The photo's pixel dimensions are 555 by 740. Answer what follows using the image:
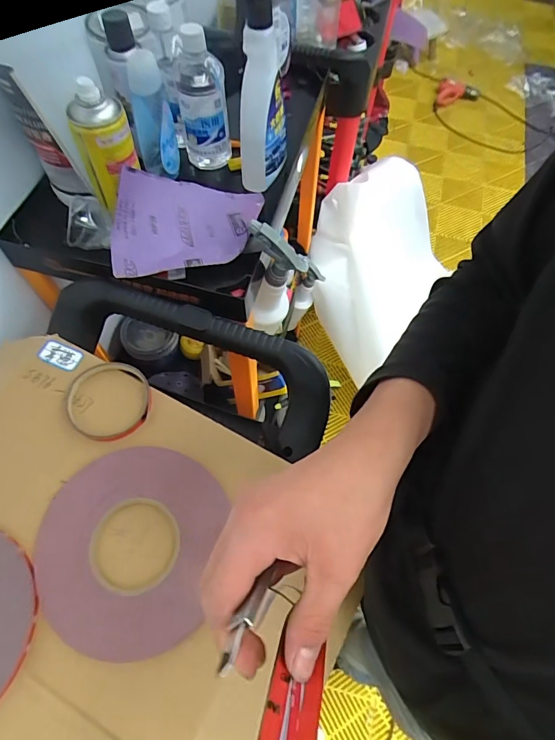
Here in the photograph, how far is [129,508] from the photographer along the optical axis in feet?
1.340

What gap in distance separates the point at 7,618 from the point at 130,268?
38.5cm

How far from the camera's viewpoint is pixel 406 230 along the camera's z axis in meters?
1.354

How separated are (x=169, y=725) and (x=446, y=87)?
2.343 m

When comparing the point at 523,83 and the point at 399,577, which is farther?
the point at 523,83

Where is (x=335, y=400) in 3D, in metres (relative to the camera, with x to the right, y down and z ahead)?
(0.208, 0.108, 1.526)

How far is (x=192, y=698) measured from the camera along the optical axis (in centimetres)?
36.3

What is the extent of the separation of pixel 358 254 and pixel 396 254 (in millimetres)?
182

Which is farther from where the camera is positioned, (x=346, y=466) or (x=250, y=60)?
(x=250, y=60)

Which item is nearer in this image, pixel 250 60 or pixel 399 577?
pixel 399 577

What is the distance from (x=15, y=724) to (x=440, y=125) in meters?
2.294

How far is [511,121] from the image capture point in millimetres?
2044

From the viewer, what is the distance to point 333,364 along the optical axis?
5.278ft

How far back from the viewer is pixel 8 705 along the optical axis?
0.338 m

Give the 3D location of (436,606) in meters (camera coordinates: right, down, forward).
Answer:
(0.111, 0.164, 0.294)

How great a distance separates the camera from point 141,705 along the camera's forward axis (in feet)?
1.153

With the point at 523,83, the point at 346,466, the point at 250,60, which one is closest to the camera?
the point at 346,466

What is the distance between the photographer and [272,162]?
0.615 m

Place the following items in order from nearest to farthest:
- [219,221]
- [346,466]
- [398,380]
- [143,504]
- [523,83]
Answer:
1. [346,466]
2. [398,380]
3. [143,504]
4. [219,221]
5. [523,83]

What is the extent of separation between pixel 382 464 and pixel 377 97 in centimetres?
160.1

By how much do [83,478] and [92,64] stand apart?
1.613 ft

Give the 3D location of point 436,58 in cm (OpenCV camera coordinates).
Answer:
(68.4, -133.9, 181.6)

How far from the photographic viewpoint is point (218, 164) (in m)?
0.661
